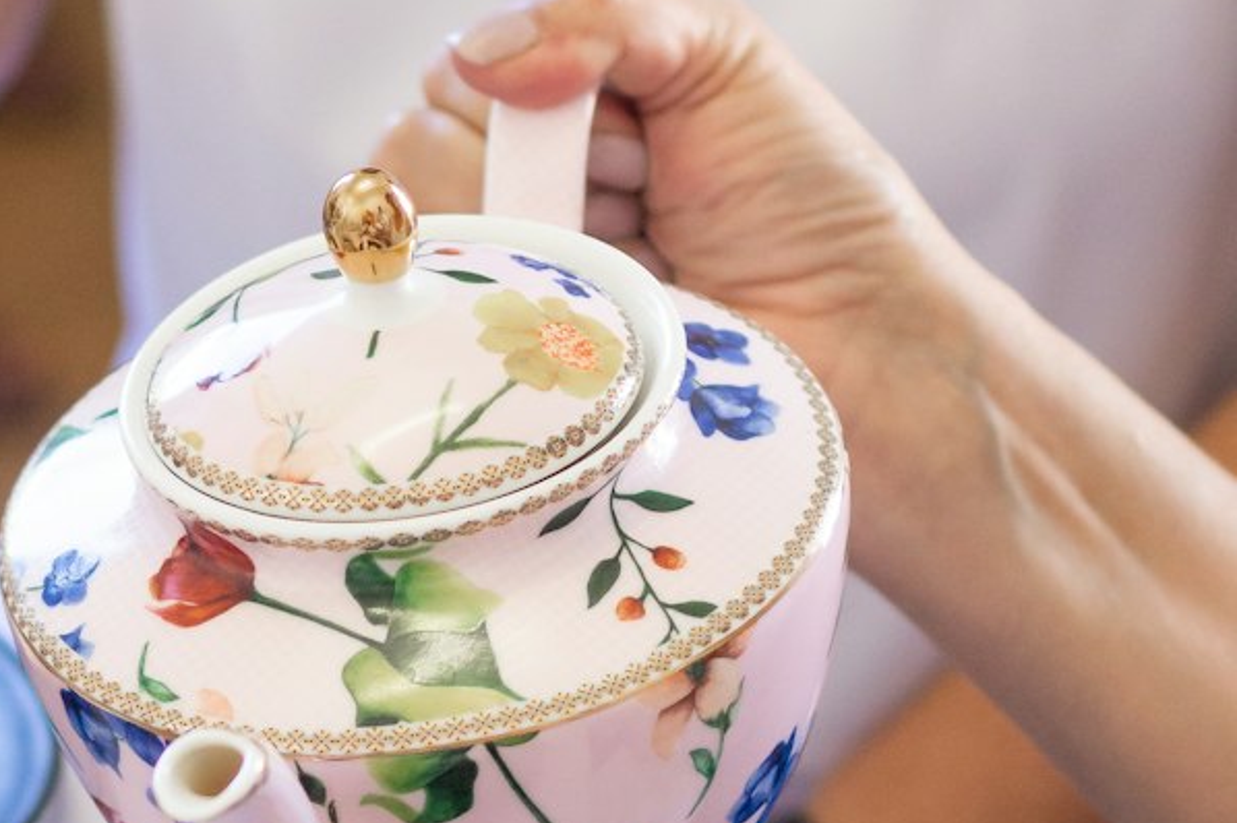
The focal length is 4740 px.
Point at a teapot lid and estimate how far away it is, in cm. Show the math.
Position in the image: (400, 367)
Opposite edges: (135, 416), (673, 323)
Size in pixels = sqrt((673 - 135)^2 + (416 - 323)^2) = 546 px
Actual size: about 8.7 cm
Depth = focal length * actual size / size in pixels = 4740 * 8.7 / 546 = 75.5 cm
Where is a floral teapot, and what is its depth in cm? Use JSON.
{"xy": [441, 615], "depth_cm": 73.5}
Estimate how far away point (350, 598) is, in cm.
73.7
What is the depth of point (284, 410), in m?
0.751
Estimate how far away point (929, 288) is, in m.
0.911
